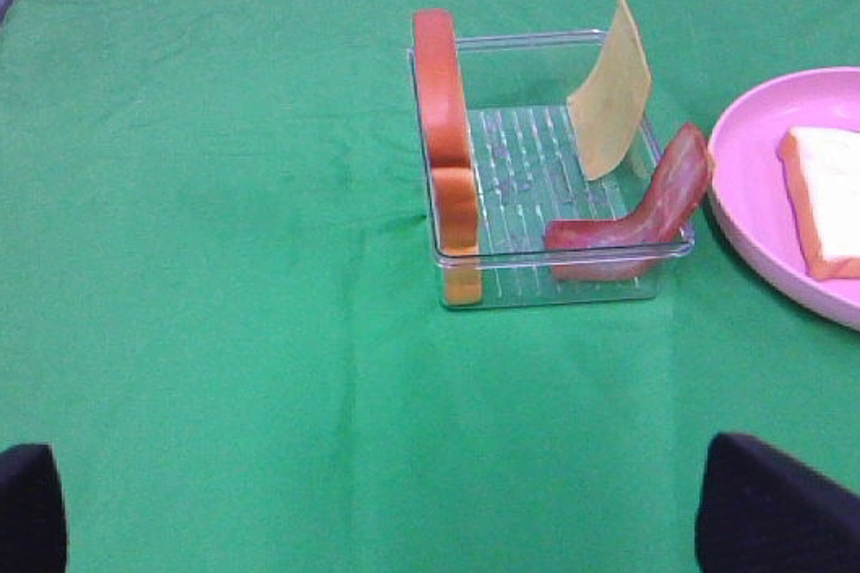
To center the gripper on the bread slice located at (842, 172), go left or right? Right.
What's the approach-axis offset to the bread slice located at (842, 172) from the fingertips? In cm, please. Approx. 34.6 cm.
